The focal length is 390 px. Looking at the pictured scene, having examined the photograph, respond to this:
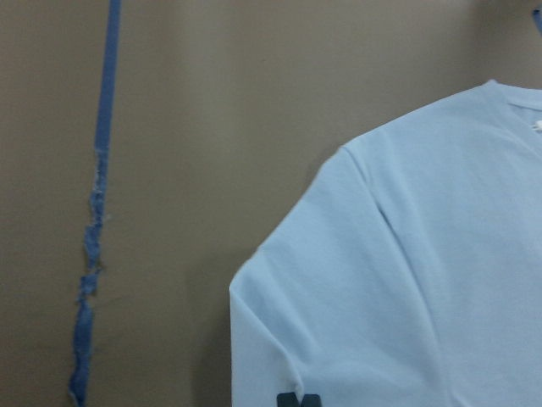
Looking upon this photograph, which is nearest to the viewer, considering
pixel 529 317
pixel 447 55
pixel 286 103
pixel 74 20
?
pixel 529 317

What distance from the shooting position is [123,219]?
0.813 ft

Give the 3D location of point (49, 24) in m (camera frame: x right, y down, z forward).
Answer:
(-0.182, -0.149, 0.322)

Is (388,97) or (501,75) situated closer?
(388,97)

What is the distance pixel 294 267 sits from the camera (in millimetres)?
243

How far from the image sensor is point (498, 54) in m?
0.358

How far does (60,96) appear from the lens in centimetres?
28.8

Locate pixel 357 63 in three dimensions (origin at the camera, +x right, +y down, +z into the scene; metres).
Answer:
(0.073, -0.121, 0.334)

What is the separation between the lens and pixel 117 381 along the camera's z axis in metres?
0.205

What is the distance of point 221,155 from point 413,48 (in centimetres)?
20.6

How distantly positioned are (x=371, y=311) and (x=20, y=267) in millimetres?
206

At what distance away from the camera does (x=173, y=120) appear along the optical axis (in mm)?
287

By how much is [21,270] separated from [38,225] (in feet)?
0.093

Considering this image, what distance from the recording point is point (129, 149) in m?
0.272

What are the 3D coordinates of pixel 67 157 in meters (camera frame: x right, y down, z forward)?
(-0.137, -0.033, 0.265)

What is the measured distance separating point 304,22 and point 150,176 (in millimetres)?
203

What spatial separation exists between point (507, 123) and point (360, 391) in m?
0.243

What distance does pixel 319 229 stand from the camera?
0.256m

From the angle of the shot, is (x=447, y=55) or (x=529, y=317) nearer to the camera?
(x=529, y=317)

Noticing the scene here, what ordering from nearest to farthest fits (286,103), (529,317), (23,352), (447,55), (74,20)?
(23,352)
(529,317)
(286,103)
(74,20)
(447,55)

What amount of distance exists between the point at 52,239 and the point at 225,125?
13.7 cm

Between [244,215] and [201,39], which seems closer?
[244,215]

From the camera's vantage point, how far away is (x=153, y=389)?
0.205 m
